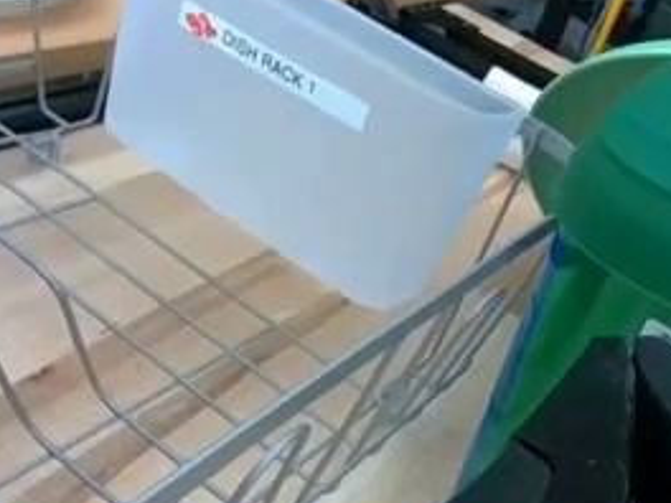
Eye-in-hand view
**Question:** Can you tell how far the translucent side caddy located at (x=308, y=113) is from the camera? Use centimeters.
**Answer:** about 36.3cm

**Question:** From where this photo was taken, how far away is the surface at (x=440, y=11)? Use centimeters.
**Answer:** about 88.0cm

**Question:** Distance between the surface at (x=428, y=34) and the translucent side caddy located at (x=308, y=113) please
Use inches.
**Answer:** about 20.0in

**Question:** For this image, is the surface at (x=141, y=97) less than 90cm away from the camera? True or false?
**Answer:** true

